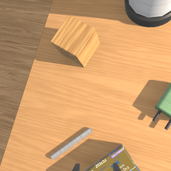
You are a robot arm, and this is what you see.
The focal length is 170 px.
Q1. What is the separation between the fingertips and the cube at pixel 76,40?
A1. 0.172m

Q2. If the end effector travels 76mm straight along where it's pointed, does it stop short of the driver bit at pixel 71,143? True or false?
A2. true

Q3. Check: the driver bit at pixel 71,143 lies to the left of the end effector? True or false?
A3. true

